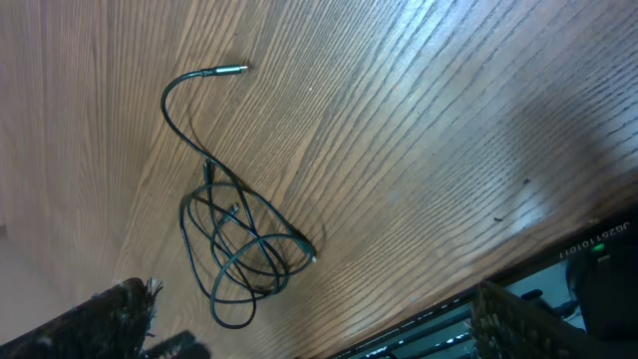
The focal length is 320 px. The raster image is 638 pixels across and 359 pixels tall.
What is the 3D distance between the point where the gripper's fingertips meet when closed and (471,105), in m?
0.196

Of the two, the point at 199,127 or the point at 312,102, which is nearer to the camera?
the point at 312,102

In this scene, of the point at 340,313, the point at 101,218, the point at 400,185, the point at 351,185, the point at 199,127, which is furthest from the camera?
the point at 101,218

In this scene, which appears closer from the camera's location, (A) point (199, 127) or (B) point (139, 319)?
(B) point (139, 319)

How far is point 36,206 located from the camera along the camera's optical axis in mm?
716

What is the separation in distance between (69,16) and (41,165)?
1.159ft

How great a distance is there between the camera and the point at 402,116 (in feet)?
0.843

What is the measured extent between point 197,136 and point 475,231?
0.305 meters

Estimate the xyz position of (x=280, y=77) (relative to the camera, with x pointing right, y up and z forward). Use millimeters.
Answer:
(-32, 91, 292)

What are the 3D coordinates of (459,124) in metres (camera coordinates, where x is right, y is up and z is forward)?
(0.106, 0.040, 0.240)

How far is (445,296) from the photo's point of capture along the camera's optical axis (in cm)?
31.3

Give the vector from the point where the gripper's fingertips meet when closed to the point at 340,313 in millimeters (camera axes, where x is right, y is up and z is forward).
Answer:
(30, -131, 299)

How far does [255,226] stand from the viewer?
0.397m

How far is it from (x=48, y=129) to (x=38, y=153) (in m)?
0.095

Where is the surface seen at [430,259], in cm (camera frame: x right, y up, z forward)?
(10.7, -7.7, 30.2)

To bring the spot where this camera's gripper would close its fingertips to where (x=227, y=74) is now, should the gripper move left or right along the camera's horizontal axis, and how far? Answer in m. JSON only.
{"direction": "left", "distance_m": 0.086}

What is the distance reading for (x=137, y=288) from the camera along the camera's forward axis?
0.087 m

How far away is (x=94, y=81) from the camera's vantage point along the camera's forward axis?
42.2cm

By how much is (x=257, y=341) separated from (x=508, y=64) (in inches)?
19.81

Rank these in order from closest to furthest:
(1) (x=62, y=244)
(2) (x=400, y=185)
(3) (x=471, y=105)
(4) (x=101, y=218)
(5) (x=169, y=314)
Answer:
(3) (x=471, y=105)
(2) (x=400, y=185)
(4) (x=101, y=218)
(5) (x=169, y=314)
(1) (x=62, y=244)

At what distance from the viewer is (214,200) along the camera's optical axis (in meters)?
0.412

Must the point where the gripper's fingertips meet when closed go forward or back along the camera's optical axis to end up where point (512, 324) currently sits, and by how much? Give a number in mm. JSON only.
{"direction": "back", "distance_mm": 17}

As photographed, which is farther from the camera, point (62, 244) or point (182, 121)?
point (62, 244)

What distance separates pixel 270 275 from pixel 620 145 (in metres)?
0.358

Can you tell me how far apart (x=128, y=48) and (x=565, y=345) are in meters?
0.442

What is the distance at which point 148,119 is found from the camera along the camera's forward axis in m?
0.405

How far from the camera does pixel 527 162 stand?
0.754ft
